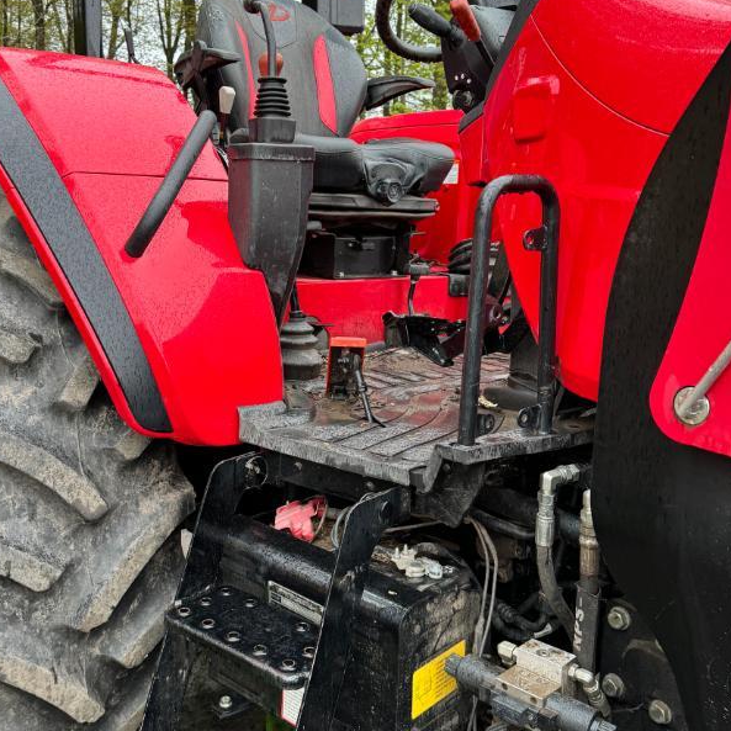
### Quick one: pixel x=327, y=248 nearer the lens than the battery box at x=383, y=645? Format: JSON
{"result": false}

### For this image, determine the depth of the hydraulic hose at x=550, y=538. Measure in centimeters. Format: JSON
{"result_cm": 172}

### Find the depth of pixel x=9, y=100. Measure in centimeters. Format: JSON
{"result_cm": 209}

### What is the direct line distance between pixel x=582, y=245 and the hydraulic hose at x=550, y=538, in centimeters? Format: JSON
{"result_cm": 44}

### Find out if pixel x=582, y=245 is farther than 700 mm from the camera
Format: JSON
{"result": true}

